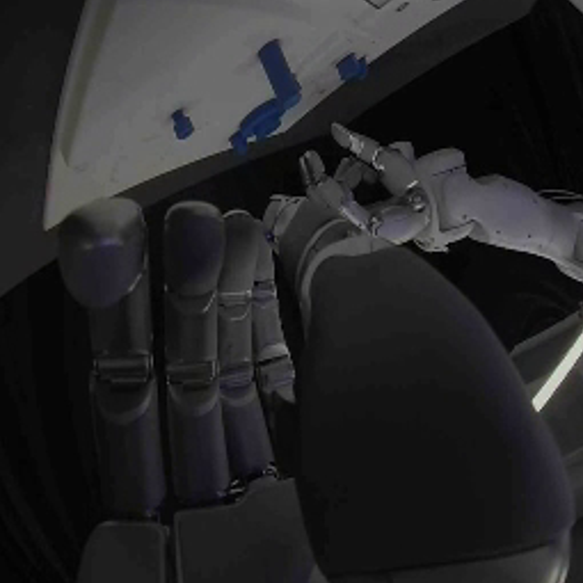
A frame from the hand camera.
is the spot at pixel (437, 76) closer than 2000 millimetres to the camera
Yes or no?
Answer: Yes
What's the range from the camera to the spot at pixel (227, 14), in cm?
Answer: That's 13.0 centimetres.
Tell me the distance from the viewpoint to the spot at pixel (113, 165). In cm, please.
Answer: I'd estimate 21.7 centimetres.
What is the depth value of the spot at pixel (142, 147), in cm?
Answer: 20.2 centimetres.
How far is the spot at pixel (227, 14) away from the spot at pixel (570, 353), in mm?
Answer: Best guess: 2084 millimetres.
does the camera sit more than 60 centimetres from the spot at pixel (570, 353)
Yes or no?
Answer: Yes
